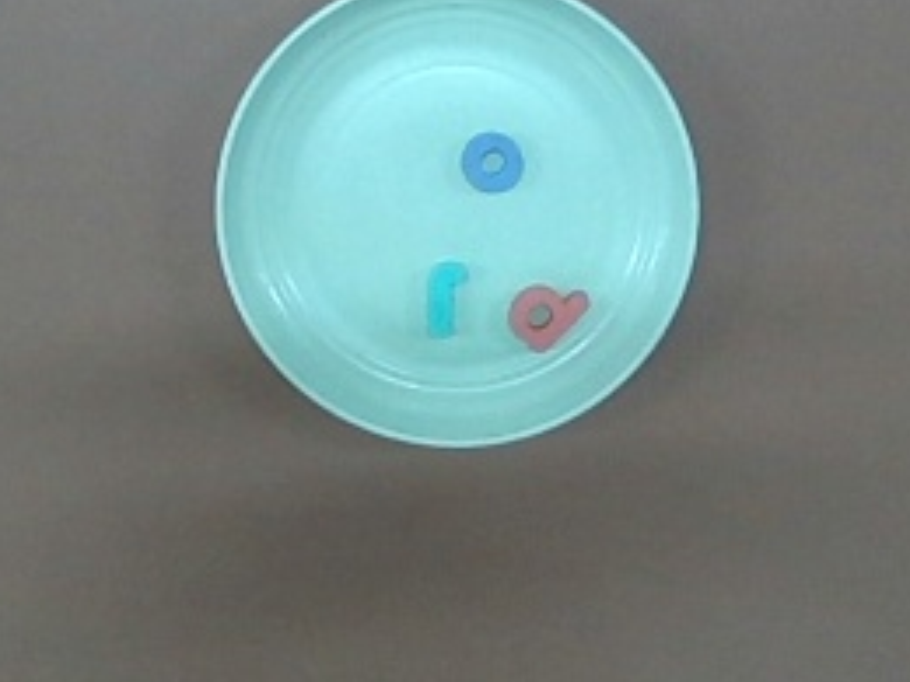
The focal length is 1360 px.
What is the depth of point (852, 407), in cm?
59.6
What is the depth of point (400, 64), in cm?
56.4
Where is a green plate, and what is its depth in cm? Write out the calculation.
Position in the image: (456, 211)
Edge pixels: (218, 208), (698, 208)
Span in the image = 698 − 218 = 480 px
True span ≈ 19.6 cm
Depth = focal length × true span ÷ span in the image = 1360 × 19.6 ÷ 480 = 55.5 cm
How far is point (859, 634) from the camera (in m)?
0.612
